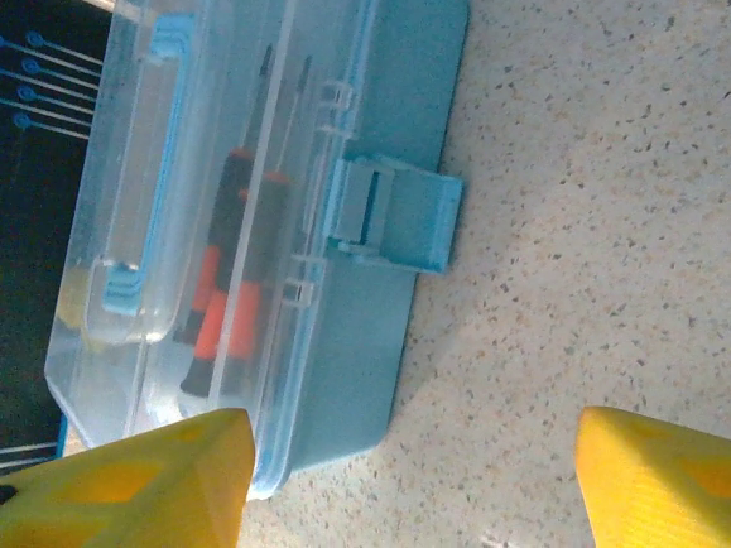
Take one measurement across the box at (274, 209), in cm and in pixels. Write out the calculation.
True size ≈ 18.6 cm
Edges: (84, 173), (449, 243)
Size in the image = √((449 - 84)² + (243 - 173)²) = 372 px
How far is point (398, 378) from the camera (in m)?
0.26
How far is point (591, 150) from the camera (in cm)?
20.4
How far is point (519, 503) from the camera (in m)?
0.20
